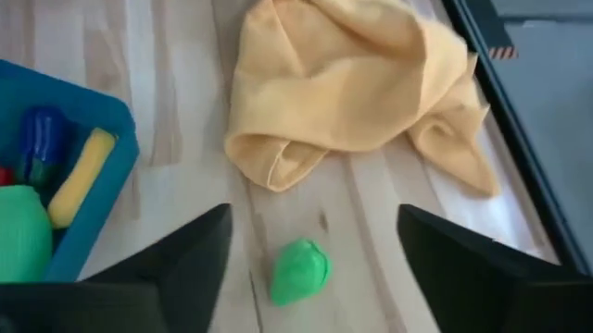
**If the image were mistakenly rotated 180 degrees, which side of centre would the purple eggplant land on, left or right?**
Right

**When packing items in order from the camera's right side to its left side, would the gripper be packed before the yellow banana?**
Yes

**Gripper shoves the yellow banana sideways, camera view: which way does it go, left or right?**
Left

